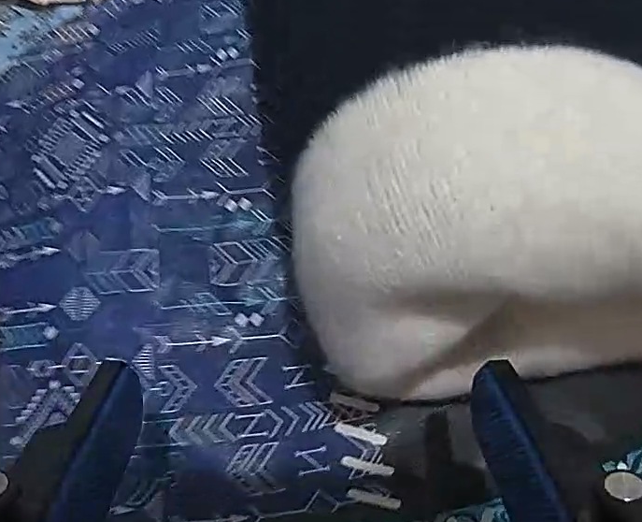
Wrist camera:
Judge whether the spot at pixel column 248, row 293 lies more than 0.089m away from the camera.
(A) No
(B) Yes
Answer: B
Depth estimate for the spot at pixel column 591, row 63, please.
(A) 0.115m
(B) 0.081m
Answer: A
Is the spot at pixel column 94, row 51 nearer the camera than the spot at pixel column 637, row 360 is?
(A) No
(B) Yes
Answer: A
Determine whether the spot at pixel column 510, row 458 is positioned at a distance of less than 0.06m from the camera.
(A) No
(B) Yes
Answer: A
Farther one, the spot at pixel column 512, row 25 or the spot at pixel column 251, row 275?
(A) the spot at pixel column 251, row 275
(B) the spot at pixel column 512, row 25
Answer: A
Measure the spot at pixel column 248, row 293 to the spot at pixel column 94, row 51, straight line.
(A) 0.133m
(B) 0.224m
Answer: A
